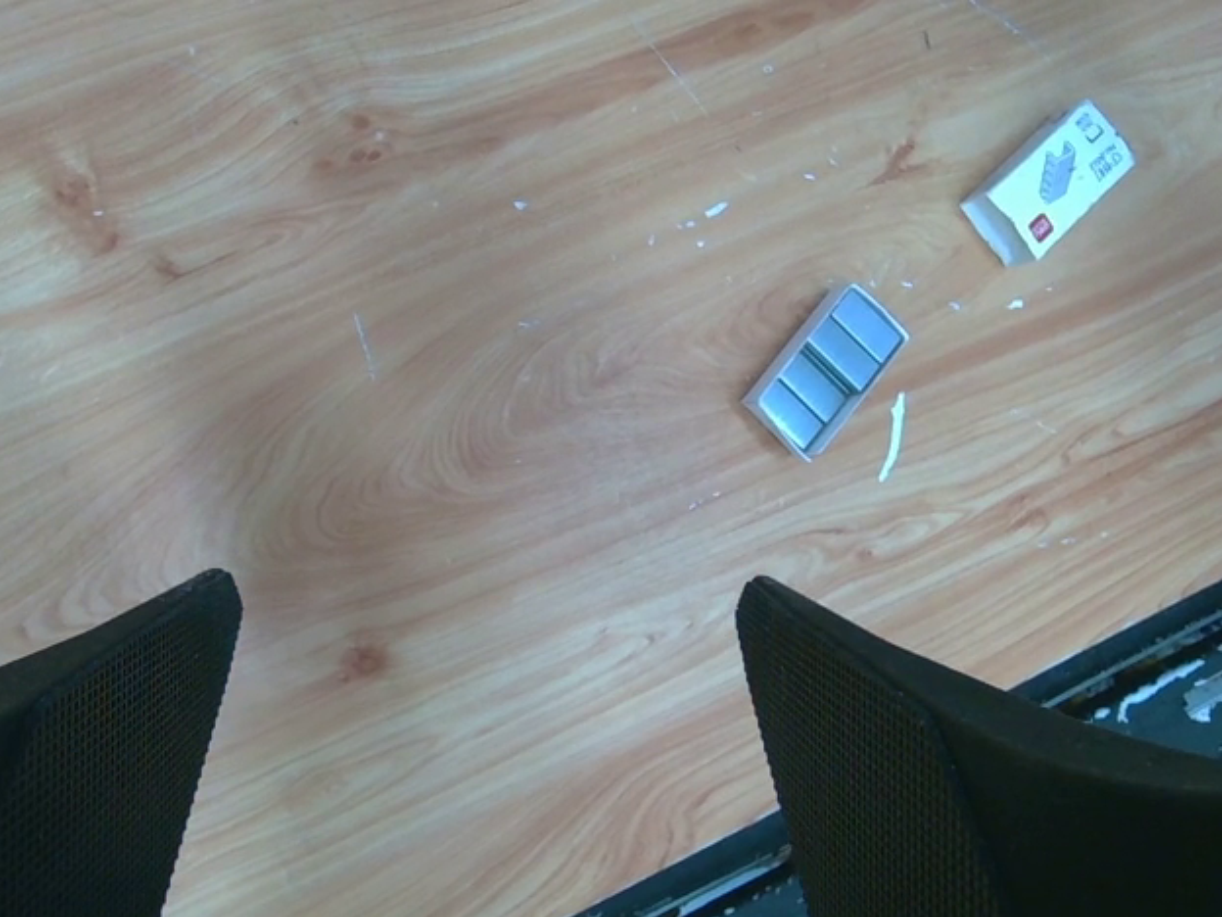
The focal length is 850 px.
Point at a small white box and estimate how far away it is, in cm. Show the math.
Location: (1058, 175)
Edges: (988, 242), (1112, 125)
Span in pixels = sqrt((1112 - 988)**2 + (242 - 125)**2) = 170 px
True span ~ 5.8 cm
Depth = focal length * true span / span in pixels = 850 * 5.8 / 170 = 29.0 cm
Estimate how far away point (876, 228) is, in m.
0.308
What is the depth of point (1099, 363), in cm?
32.6
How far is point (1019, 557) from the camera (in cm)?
32.4
